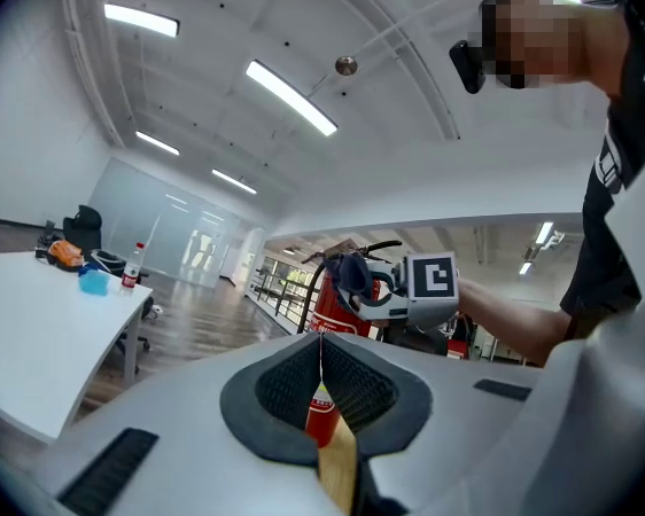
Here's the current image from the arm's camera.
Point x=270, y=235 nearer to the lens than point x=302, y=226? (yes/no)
No.
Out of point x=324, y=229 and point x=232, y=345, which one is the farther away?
point x=324, y=229
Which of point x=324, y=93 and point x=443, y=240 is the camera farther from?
point x=443, y=240
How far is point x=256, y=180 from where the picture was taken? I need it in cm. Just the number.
463
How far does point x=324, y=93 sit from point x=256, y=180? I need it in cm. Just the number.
334
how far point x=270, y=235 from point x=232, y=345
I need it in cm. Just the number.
389
